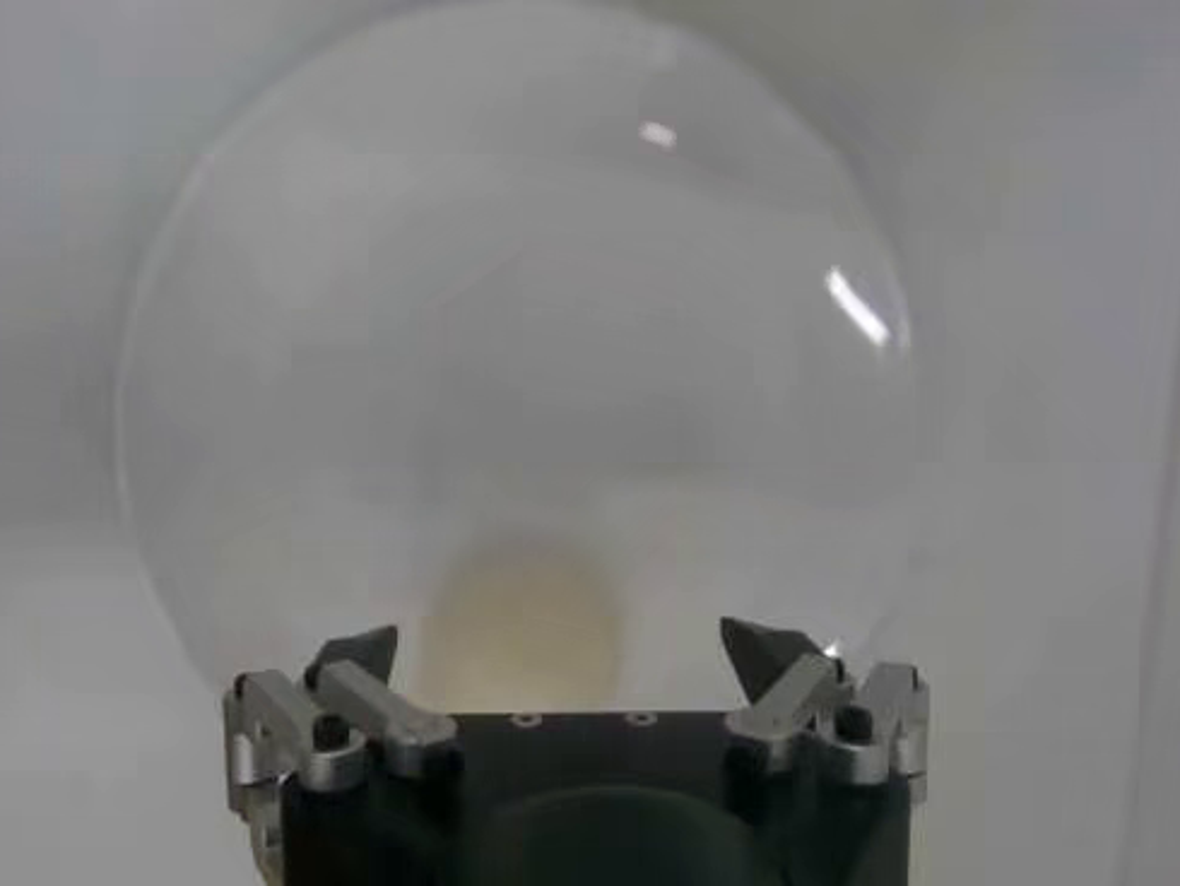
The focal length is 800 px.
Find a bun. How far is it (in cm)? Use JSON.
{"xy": [521, 627], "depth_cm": 32.2}
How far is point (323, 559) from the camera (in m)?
0.298
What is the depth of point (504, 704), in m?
0.323
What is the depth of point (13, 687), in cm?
27.9
